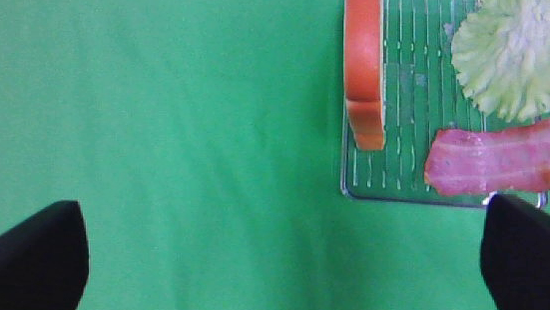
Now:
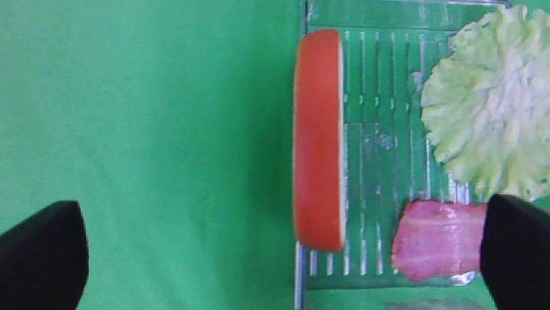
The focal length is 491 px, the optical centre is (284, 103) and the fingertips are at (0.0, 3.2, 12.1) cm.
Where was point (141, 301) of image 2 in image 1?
[211, 191]
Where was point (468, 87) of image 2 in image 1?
[492, 33]
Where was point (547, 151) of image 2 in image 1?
out of view
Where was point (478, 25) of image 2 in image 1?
out of view
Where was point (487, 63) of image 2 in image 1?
[507, 11]
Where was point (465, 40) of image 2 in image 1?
out of view
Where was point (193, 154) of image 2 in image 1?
[255, 79]
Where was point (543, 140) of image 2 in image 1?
out of view
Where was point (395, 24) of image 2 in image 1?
out of view
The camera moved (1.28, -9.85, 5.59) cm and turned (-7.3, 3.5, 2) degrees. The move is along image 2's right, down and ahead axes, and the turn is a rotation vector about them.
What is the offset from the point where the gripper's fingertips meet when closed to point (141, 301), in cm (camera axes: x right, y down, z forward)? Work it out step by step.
In image 1: (211, 191)
Lens distortion: small
Without the rotation = (211, 191) rotated by (7.3, -3.5, -2) degrees = (183, 131)
Shift in y = 131 - 301 = -170 px
Pixels from centre = 131 - 103 = 28 px
Depth = (focal length * move down - pixels from centre * move ahead) / shift = (491 * (-9.85) - 28 * 5.59) / (-170) = (-4836.35 - 156.52) / (-170) = -4992.87 / (-170) = 29.4 cm
Right of the camera ≈ -8.5 cm
Down from the camera ≈ 11.7 cm
Offset = (right, down, depth) - fingertips = (-8.5, 11.7, 29.4) - (0.0, 3.2, 12.1) = (-8.5, 8.5, 17.3) cm
Would the fingertips close on that exact spot? no
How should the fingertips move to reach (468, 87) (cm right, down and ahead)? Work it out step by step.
In image 1: (492, 33)
Lens distortion: small
Without the rotation = (492, 33) rotated by (7.3, -3.5, -2) degrees = (459, -37)
Shift in y = -37 - 87 = -124 px
Pixels from centre = -37 - 103 = -140 px
Depth = (focal length * move down - pixels from centre * move ahead) / shift = (491 * (-9.85) - (-140) * 5.59) / (-124) = (-4836.35 - (-782.6)) / (-124) = -4053.75 / (-124) = 32.7 cm
Right of the camera = (x - centre x) * depth / focal length = (468 - 284) * 32.7 / 491 = 12.3 cm
Down from the camera = (y - centre y) * depth / focal length = (87 - 103) * 32.7 / 491 = -1.1 cm
Offset = (right, down, depth) - fingertips = (12.3, -1.1, 32.7) - (0.0, 3.2, 12.1) = (12.3, -4.3, 20.6) cm
Would the fingertips close on that exact spot? no
